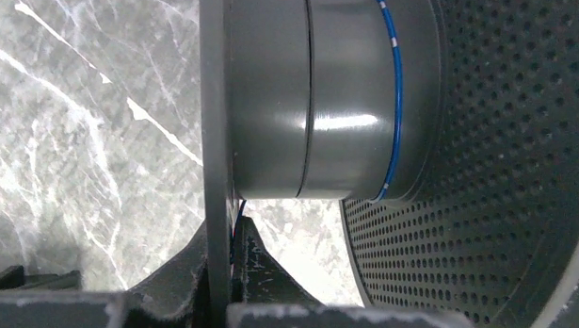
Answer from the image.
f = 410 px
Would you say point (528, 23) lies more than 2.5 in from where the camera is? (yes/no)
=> Yes.
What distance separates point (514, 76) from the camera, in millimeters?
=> 94 mm.
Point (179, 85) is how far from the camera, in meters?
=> 0.336 m.
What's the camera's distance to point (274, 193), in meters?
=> 0.139 m.
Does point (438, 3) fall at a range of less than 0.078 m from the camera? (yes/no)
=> No.
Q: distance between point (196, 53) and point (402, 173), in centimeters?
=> 25.2 cm.
